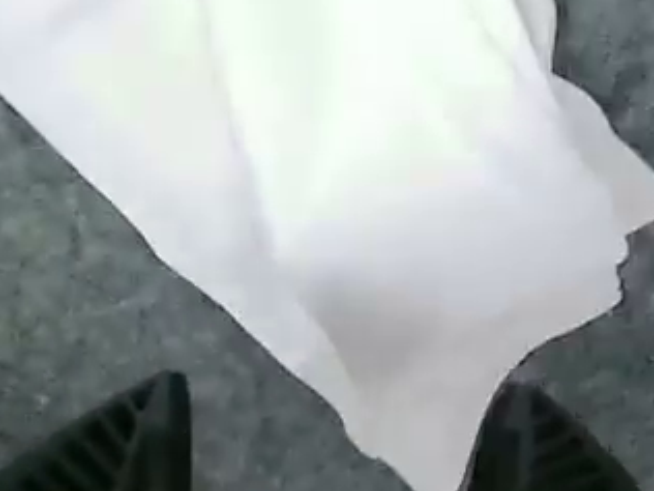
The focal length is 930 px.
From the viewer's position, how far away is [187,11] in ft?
0.650

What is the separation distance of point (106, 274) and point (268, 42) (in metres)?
0.066

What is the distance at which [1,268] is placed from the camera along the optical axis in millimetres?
211

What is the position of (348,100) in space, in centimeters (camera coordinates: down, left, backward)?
(-3.2, -0.5, -20.7)

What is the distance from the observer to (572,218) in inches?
8.65

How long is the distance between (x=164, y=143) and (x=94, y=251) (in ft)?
0.101

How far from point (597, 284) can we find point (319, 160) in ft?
0.240

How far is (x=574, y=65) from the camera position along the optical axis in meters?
0.218

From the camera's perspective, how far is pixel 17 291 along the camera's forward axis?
8.42 inches

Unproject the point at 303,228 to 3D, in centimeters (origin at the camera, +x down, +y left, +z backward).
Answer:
(-0.4, 0.5, -21.4)

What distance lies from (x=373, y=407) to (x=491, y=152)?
0.227ft

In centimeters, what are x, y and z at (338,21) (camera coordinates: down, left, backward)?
(-4.8, -0.2, -20.2)

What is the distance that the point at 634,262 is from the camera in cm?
23.7

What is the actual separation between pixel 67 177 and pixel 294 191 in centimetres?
5.1

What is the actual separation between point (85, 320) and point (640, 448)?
0.497 feet

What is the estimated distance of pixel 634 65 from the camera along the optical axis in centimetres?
22.0

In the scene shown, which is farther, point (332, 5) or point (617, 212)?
point (617, 212)

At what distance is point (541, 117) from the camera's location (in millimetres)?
211

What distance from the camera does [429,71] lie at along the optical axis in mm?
206
